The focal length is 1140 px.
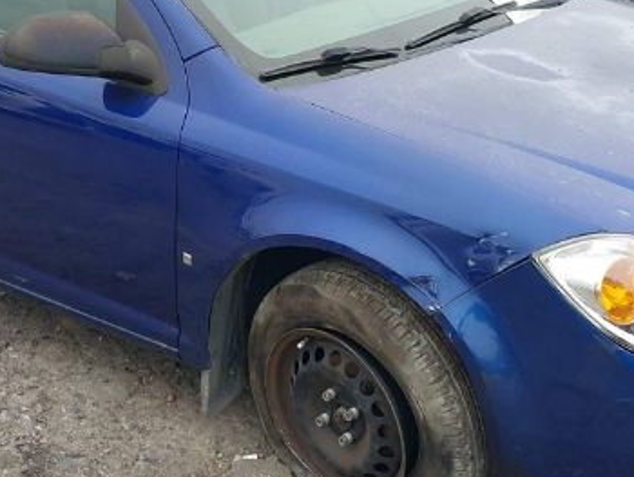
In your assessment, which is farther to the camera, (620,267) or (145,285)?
(145,285)

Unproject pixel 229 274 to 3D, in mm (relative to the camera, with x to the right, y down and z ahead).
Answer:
(-235, 96, 3039)

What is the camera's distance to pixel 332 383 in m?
3.01

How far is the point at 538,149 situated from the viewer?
273cm

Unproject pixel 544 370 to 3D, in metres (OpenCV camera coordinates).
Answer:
(0.51, 0.30, 2.58)

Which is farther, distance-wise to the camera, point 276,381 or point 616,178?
point 276,381

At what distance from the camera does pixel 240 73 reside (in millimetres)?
2985

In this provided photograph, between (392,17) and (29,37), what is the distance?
1.06 metres

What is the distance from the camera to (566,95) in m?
3.00

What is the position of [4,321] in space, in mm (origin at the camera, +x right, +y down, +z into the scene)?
(-1148, 305, 4172)

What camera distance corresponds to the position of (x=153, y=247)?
3173mm

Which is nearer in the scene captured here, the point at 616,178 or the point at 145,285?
the point at 616,178

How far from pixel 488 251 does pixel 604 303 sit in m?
0.28

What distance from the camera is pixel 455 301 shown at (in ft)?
8.66

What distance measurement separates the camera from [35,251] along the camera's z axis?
3.50 meters

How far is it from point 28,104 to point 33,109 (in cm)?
3

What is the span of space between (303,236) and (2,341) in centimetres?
167

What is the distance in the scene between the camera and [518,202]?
2594 mm

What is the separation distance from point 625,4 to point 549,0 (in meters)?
0.31

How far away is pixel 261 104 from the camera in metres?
2.92

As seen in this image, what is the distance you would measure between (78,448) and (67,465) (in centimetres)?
8
